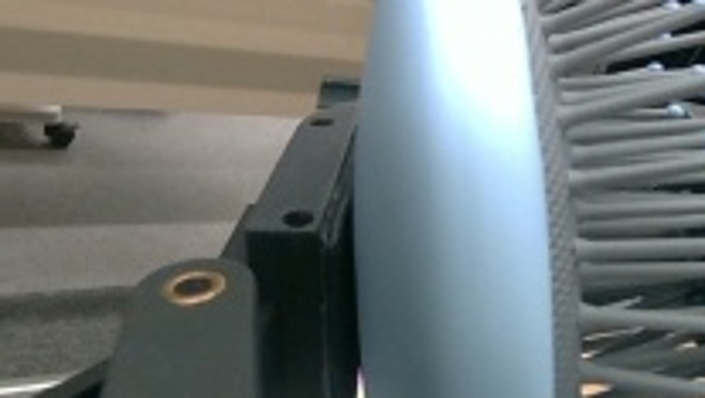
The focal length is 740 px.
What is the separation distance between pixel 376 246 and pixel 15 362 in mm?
1302

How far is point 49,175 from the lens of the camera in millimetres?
1668

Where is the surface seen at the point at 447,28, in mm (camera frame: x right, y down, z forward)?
(10, -17, 74)

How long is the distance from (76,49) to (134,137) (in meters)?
0.657

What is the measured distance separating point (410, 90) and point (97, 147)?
6.040 feet

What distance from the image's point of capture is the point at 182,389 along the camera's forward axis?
65mm

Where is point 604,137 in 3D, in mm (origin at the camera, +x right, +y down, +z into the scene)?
(32, -8, 91)

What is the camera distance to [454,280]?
69mm

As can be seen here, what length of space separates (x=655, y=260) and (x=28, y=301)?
4.621 feet

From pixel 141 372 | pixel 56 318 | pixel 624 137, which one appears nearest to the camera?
pixel 141 372

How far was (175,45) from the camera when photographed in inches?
50.84

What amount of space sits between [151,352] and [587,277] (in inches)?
1.81

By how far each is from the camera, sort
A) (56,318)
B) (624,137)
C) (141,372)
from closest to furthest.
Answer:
(141,372), (624,137), (56,318)

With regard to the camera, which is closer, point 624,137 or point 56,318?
point 624,137

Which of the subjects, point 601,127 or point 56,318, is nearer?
point 601,127

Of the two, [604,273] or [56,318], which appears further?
[56,318]

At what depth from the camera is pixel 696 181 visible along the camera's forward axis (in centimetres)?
8.8

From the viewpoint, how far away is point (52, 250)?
1.468 metres

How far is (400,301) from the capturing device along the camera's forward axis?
7.4cm

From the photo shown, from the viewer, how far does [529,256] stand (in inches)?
2.68

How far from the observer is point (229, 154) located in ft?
6.285

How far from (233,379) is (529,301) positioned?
0.027 m

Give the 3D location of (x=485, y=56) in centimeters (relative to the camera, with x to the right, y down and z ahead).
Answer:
(1.3, -1.4, 7.2)
